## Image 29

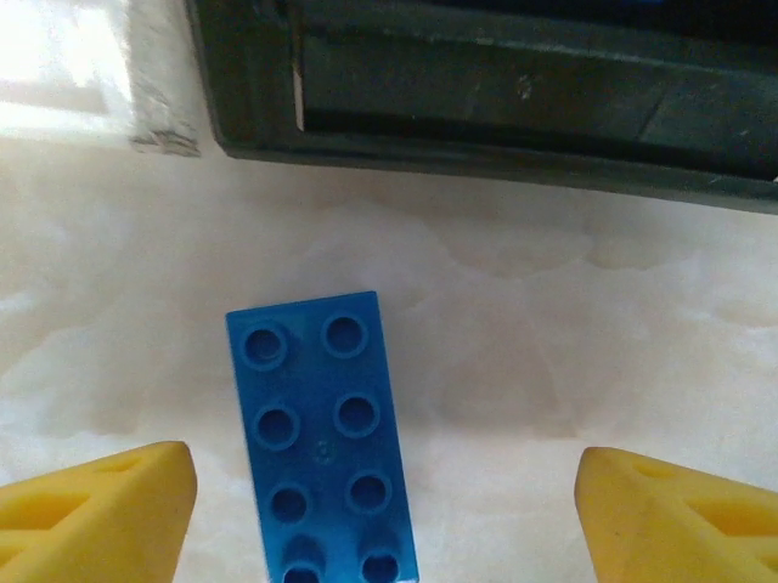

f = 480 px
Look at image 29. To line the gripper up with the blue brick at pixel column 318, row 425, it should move 0.014 metres left and 0.005 metres up.
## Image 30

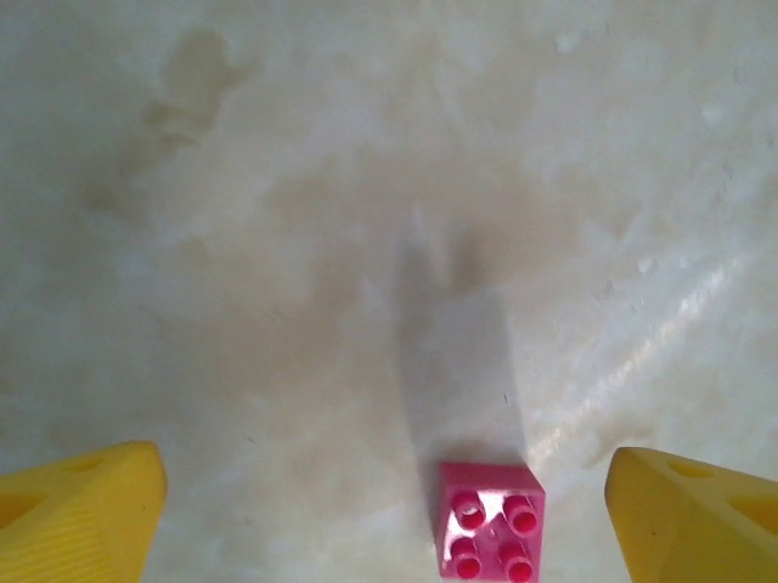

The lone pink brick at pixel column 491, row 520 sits 0.076 metres from the gripper's fingertips.
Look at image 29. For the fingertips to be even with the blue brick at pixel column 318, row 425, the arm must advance 0.007 metres.
